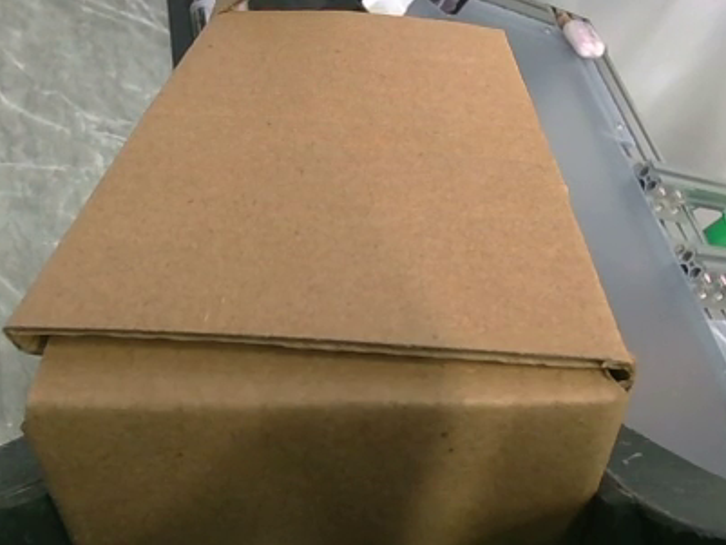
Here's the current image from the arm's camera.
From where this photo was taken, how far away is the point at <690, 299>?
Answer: 740 mm.
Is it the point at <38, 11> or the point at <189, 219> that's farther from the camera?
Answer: The point at <38, 11>.
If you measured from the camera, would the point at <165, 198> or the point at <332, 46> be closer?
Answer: The point at <165, 198>.
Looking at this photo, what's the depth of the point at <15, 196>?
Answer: 445 mm.
